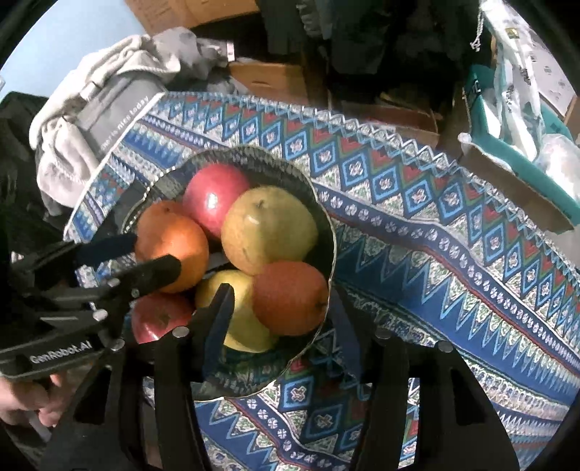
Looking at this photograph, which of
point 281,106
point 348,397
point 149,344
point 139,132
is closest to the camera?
point 149,344

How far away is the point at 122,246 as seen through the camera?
15.0 cm

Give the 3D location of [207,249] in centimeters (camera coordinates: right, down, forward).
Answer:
(-5.8, 1.2, 17.0)

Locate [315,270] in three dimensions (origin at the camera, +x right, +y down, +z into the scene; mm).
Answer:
(20, 21, 128)

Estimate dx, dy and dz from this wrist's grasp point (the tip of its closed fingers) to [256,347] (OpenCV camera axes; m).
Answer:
(-0.018, 0.045, 0.017)

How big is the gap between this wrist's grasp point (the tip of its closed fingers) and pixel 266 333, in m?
0.038

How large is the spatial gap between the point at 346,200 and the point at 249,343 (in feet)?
0.505

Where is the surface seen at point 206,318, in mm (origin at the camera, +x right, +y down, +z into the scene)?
(-31, 35, 86)

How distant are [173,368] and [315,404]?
0.439 ft

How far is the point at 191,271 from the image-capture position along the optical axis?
0.509 ft

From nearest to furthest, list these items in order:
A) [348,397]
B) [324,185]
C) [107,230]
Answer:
[348,397], [324,185], [107,230]

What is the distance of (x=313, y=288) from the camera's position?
11.9cm

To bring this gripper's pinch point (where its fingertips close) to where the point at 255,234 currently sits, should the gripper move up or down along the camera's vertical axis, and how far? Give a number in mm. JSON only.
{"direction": "up", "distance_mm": 36}

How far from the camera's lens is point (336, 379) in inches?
5.46

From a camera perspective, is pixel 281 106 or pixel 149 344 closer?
pixel 149 344

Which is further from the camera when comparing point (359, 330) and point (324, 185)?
point (324, 185)

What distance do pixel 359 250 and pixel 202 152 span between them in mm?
189

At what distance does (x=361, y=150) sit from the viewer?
210mm

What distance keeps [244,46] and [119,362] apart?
993 millimetres

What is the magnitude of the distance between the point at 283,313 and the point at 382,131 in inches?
8.22

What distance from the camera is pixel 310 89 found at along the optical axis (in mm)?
607

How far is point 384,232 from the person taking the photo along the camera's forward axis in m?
0.183

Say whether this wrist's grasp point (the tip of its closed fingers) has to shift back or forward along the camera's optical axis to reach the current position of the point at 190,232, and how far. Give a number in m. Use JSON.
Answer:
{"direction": "forward", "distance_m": 0.031}

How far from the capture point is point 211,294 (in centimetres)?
15.6

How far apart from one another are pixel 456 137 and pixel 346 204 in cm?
34.4

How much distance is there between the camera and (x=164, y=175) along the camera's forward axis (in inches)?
9.02

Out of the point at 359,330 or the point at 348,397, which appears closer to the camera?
the point at 359,330
